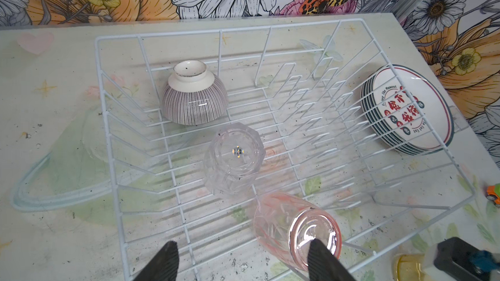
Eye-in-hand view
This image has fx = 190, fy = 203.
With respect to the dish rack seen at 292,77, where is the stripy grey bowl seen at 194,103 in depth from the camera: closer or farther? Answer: Closer
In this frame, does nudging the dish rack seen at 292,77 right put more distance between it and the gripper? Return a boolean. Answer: True
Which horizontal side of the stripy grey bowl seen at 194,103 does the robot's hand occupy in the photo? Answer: Right
